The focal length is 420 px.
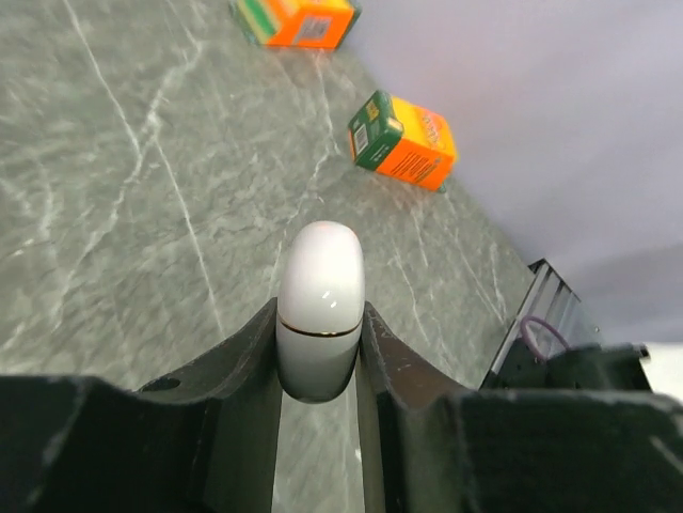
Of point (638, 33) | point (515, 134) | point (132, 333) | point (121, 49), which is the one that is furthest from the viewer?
point (515, 134)

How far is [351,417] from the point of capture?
14.64 inches

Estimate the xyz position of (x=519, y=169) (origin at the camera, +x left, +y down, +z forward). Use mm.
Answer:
(-272, -136, 631)

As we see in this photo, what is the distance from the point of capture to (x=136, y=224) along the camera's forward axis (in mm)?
344

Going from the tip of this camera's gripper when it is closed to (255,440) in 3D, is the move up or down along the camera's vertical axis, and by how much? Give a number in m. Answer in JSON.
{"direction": "down", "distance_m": 0.020}

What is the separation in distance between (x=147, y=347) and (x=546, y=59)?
580 millimetres

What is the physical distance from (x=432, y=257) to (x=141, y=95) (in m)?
0.372

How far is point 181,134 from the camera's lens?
0.410m

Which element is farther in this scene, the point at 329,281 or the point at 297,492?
the point at 297,492

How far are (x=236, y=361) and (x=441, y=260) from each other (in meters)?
0.475

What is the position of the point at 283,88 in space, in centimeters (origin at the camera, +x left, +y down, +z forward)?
(7.1, -21.5, 52.4)

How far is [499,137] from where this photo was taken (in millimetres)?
625

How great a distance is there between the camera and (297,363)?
119 mm

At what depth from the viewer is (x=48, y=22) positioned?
0.385 metres

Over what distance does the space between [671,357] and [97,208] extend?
498 millimetres

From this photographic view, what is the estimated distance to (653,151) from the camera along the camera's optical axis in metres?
0.524

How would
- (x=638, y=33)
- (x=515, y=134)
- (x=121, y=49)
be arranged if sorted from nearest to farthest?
(x=121, y=49), (x=638, y=33), (x=515, y=134)

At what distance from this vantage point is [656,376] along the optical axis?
0.354 m

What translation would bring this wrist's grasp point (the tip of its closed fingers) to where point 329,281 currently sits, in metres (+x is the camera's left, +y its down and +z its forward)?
(-0.003, -0.012, -0.034)

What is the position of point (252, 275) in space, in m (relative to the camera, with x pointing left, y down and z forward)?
(0.080, 0.015, 0.382)

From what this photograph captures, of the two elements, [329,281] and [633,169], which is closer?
[329,281]

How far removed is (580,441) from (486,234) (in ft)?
2.058

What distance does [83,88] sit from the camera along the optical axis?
374 millimetres

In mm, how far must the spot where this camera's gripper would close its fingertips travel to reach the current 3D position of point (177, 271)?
235

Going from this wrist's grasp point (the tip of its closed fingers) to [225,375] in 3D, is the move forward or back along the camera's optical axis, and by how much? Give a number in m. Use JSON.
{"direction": "back", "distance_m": 0.067}

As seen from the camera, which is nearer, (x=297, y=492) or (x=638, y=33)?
(x=297, y=492)

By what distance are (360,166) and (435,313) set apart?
0.207m
